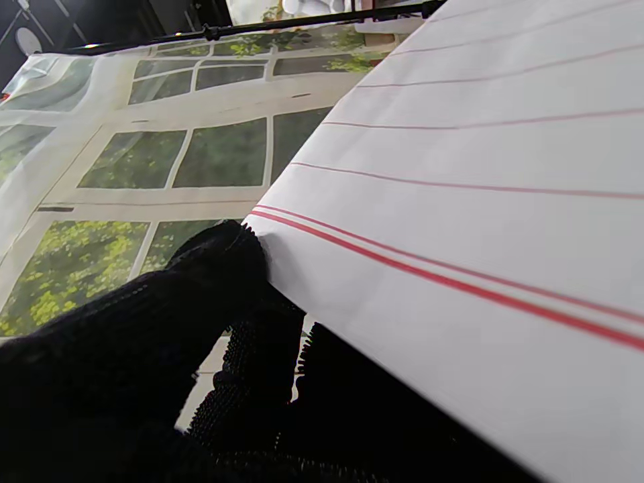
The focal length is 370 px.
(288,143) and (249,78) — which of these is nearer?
(288,143)

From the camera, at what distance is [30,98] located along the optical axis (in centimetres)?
77.2

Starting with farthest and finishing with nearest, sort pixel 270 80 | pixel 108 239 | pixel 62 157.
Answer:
pixel 270 80
pixel 62 157
pixel 108 239

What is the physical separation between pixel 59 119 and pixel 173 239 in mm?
445

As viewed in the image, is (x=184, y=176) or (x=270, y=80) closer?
(x=184, y=176)

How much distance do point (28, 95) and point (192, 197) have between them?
1.818 ft

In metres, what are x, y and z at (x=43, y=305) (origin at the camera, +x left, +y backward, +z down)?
(0.355, -0.440, 0.081)

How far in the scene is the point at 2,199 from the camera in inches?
22.11

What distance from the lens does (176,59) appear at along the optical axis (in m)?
0.856

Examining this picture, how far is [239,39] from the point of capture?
0.910 metres

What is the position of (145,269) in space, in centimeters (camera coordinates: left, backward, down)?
(24.0, -48.4, 3.8)

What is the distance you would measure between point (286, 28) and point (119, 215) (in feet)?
2.182

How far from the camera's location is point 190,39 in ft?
3.017

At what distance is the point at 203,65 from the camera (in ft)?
2.733

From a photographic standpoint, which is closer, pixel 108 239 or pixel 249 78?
pixel 108 239

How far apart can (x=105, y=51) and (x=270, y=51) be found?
42.9 centimetres

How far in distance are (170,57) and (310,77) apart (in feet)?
1.181

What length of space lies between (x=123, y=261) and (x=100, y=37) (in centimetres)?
254.5

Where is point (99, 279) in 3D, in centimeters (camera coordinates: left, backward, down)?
(29.8, -47.2, 5.1)

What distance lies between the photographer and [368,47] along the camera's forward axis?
84.8 cm

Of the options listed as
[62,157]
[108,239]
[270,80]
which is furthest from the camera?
[270,80]

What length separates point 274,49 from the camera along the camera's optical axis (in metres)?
0.865

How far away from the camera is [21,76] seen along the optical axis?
0.842m
